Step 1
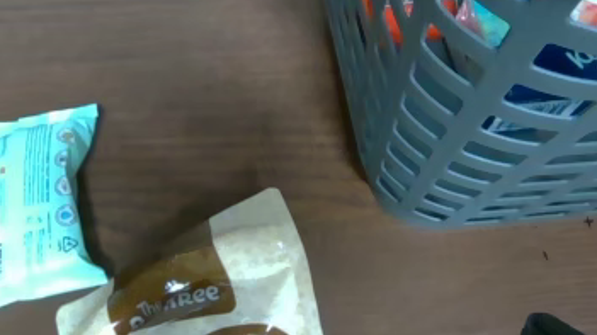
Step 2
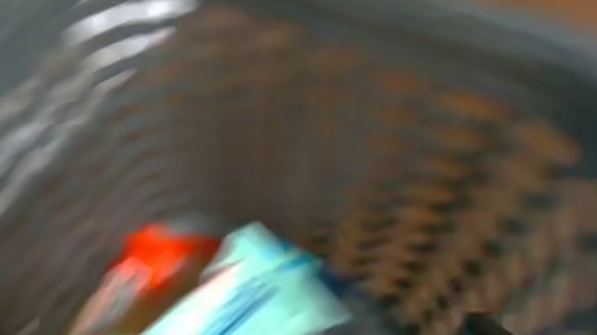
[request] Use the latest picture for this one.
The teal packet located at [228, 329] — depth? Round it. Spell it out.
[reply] thirty-four centimetres
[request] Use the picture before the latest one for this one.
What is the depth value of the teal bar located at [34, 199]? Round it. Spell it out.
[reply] thirty-one centimetres
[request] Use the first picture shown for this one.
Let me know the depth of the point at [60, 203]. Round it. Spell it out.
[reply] thirty-one centimetres
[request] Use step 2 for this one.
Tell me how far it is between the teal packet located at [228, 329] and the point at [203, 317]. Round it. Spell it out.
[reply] two centimetres
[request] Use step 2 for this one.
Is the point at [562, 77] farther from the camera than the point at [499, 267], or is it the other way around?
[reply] the point at [499, 267]
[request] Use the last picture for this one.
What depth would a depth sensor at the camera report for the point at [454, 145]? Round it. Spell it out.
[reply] thirty centimetres
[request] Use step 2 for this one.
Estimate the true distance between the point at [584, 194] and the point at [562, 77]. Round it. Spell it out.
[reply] five centimetres
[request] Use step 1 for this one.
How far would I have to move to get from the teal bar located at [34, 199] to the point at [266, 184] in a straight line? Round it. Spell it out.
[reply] fifteen centimetres
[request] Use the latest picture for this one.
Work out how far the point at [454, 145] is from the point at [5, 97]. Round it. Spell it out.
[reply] twenty-three centimetres
